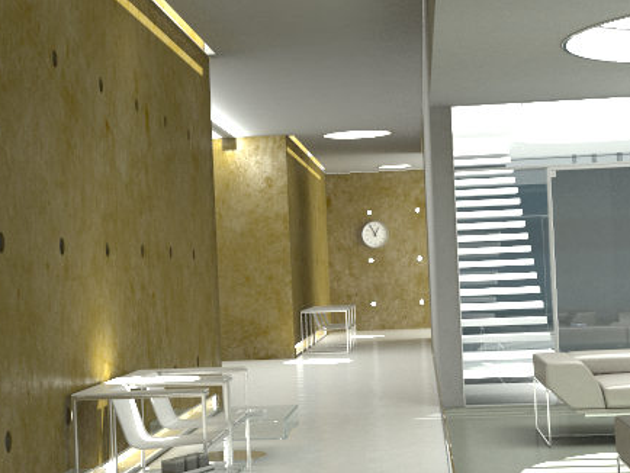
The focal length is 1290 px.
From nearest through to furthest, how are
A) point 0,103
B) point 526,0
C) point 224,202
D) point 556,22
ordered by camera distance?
1. point 0,103
2. point 526,0
3. point 556,22
4. point 224,202

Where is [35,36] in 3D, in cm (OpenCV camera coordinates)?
(-141, -101, 647)

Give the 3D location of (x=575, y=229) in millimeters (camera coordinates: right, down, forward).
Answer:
(2303, -58, 11490)

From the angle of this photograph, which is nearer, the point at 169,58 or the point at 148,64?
the point at 148,64

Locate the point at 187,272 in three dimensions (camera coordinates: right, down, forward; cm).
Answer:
(-104, 29, 1046)

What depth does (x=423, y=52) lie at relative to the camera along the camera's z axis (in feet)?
40.2

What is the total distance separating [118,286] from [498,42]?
2.93 meters

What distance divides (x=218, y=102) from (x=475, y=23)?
7.66 m

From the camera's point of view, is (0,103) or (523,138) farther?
(523,138)

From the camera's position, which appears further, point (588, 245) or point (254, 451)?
point (588, 245)

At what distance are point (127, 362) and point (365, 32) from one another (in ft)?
13.9

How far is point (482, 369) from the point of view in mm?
11562

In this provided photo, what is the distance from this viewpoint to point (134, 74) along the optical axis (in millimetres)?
8758

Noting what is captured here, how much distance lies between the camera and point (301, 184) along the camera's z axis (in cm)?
2122

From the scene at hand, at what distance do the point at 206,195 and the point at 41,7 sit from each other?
5.07m

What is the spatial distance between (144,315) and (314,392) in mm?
4982

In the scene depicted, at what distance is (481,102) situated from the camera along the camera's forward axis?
37.7ft

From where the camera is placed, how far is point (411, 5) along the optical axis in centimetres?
1005

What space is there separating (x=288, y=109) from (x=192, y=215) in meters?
5.53

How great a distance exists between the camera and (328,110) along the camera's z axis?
16421 mm

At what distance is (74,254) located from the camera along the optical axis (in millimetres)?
7021

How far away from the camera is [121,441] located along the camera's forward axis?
25.9ft

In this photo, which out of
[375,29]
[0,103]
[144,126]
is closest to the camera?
[0,103]
